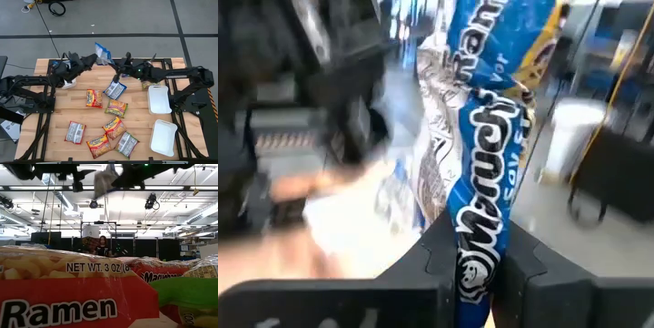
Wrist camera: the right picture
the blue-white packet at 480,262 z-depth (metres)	0.070
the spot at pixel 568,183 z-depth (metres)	2.579
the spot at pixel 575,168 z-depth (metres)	2.414
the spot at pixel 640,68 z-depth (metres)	2.317
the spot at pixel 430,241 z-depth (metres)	0.074
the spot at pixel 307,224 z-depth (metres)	0.542
